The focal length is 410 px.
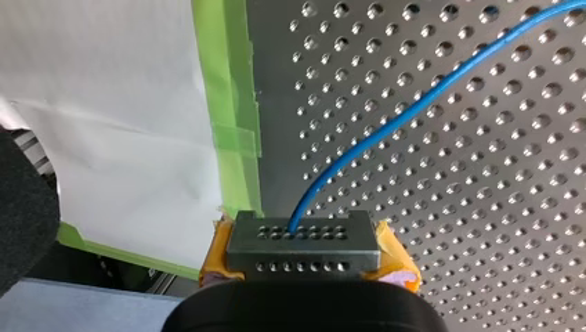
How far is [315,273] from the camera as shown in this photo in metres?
0.101

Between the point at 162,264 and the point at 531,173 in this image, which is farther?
the point at 162,264

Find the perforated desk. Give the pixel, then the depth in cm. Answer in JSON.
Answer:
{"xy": [498, 228], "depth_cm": 30.7}

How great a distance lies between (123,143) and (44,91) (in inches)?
3.60

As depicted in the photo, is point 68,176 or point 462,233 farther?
point 68,176

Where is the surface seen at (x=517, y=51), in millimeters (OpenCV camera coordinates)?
(123, -69, 230)

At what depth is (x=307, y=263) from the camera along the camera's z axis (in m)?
0.101

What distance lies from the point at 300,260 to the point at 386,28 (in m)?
0.187

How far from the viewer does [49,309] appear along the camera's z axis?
54.0 centimetres

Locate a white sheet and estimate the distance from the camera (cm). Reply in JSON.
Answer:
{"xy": [104, 104], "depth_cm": 38.0}

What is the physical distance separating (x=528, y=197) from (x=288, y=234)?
0.777ft

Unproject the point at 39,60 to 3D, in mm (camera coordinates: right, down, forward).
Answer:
(-231, -106, 377)

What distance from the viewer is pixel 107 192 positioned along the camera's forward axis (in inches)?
18.56

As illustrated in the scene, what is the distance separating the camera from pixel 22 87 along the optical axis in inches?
16.36

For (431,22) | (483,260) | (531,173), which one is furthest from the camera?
(483,260)

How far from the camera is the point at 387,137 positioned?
11.41 inches

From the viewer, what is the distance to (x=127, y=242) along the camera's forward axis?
0.517 meters

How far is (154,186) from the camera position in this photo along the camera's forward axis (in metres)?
0.426

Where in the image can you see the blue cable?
(389, 127)

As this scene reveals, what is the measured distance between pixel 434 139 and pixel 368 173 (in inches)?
2.33
